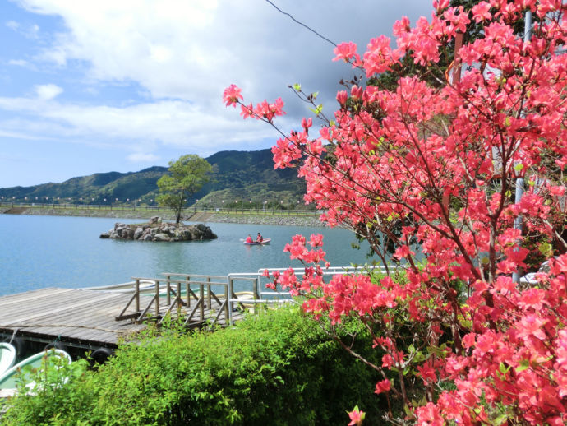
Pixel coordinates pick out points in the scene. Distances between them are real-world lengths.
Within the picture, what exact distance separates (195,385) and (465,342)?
202 centimetres

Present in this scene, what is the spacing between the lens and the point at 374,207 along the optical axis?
3.94 metres

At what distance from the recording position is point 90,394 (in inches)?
105

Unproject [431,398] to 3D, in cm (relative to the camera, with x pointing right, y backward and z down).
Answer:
(122, -312, 152)

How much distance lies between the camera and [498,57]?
2318 millimetres

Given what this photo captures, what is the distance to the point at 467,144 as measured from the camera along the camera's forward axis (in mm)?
2988

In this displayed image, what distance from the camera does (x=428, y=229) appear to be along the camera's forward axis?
390 centimetres

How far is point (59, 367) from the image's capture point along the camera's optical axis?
283 centimetres

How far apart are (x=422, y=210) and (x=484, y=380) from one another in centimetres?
160

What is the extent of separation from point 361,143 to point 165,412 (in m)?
2.77

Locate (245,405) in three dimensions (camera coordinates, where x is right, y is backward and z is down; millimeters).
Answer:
(-344, -3432, 1735)

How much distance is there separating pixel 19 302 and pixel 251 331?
10.5 meters

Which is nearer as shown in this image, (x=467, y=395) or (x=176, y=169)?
(x=467, y=395)

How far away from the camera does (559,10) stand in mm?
2246

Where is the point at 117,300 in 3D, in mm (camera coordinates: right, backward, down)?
(-4781, -11008, 2527)

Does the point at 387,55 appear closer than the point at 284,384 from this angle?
Yes

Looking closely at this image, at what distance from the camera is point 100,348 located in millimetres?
7672

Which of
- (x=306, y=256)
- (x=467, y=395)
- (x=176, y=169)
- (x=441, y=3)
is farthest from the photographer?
(x=176, y=169)

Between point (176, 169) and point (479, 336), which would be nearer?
point (479, 336)

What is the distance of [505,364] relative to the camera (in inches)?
92.7

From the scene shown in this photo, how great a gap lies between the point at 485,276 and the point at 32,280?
25534 millimetres

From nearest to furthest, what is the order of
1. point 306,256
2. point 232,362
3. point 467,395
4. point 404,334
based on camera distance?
1. point 467,395
2. point 232,362
3. point 306,256
4. point 404,334

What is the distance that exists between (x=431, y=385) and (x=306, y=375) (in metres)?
1.37
